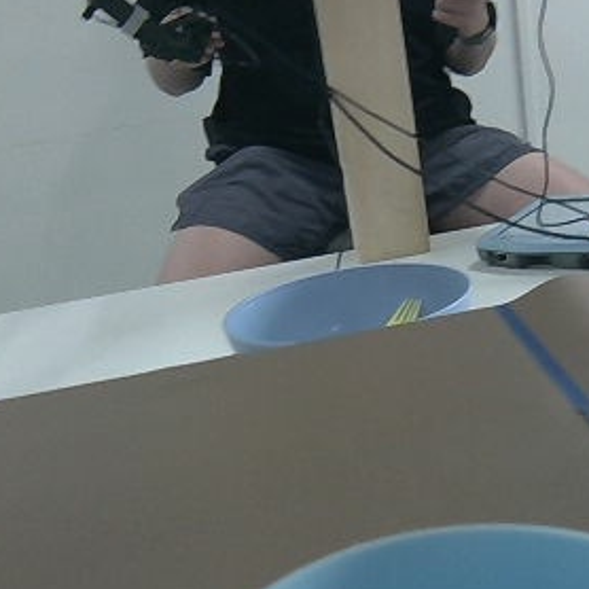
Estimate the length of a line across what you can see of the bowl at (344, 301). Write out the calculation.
Actual size ≈ 19.5 cm
Edges: (226, 325), (467, 277)
Size in pixels = √((467 − 226)² + (325 − 277)²) = 246 px
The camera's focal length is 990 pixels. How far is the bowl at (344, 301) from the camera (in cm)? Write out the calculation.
Depth = focal length × actual size / size in pixels = 990 × 19.5 / 246 = 78.5 cm
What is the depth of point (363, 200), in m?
1.243
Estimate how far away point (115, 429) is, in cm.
56.2
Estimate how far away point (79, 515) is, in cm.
46.8
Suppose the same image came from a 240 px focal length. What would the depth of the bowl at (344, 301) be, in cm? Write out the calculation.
Depth = focal length × actual size / size in pixels = 240 × 19.5 / 246 = 19.0 cm
